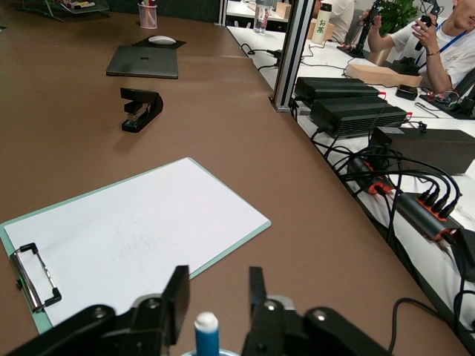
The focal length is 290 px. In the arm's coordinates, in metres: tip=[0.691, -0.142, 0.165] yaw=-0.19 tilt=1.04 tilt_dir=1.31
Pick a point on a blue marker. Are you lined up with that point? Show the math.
Blue marker: at (207, 334)
Spot straight below the gripper: (216, 314)
Gap right in the picture: about -0.005 m
Gap up in the picture: about -0.011 m
Picture right, in the arm's axes = (cos(yaw), sin(yaw)) = (cos(-0.19), sin(-0.19)) = (0.982, -0.189)
Picture up, in the arm's axes = (-sin(yaw), cos(yaw)) = (0.189, 0.982)
Move = gap right * picture right + gap up * picture up = -0.005 * (0.982, -0.189) + (-0.011) * (0.189, 0.982) = (-0.007, -0.010) m
Target = tip + move = (0.691, -0.142) + (-0.007, -0.010) = (0.684, -0.152) m
Distance to move = sqrt((-0.007)^2 + (-0.010)^2) = 0.012 m
Lined up (within 0.02 m)? 0.012 < 0.02, so yes
